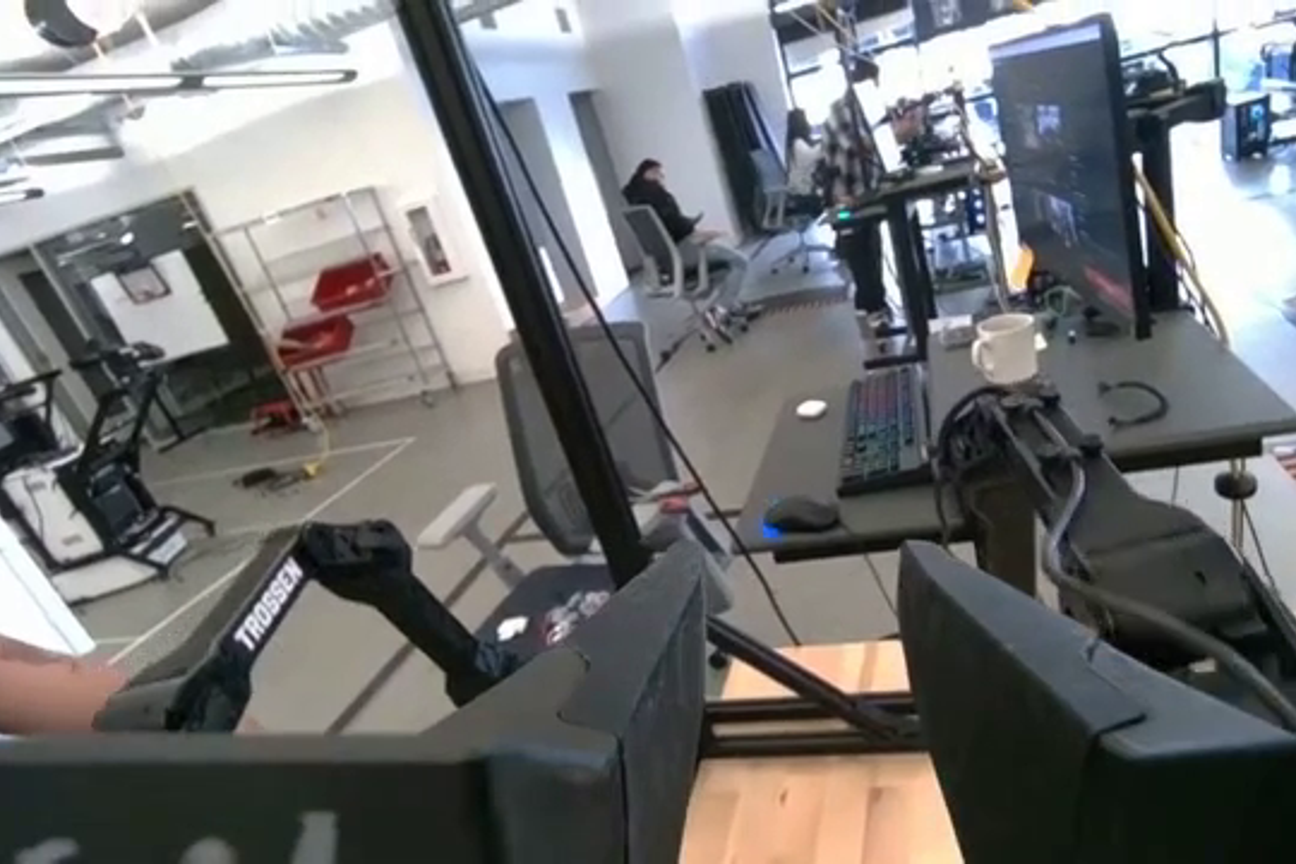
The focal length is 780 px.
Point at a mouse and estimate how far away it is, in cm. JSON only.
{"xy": [800, 514], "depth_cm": 121.3}
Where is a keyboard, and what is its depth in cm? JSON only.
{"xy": [884, 464], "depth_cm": 124.8}
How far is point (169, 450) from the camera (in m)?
5.796
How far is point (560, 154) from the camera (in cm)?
564.2
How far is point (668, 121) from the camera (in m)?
5.616
